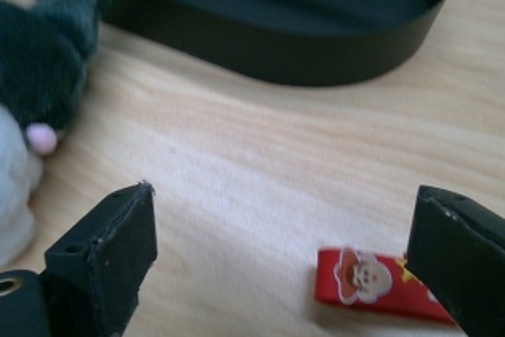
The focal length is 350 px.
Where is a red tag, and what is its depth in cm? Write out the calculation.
Location: (364, 281)
Edges: (380, 310), (391, 258)
Apparent size = sqrt((391 - 380)**2 + (310 - 258)**2) = 53 px
True size ~ 1.6 cm
Depth = focal length * true size / apparent size = 350 * 1.6 / 53 = 10.6 cm
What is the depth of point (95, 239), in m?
0.065
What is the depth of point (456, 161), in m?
0.149
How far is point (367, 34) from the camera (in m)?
0.144
